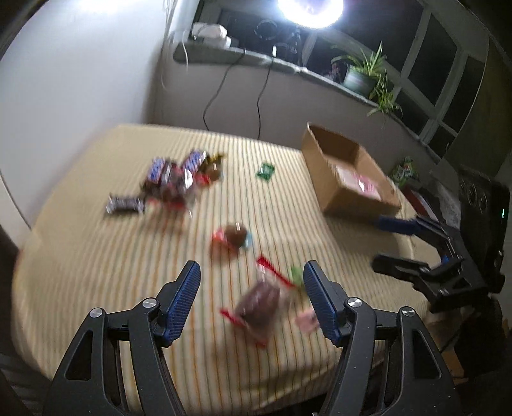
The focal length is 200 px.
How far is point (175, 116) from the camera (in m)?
0.624
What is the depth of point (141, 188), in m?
0.230
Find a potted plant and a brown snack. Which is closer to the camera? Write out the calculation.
Potted plant: at (363, 75), depth: about 56.7 cm
Brown snack: at (235, 233), depth: about 21.7 cm
Comparison: 21.7 < 56.7
Answer: brown snack
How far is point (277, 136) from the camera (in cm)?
73.2
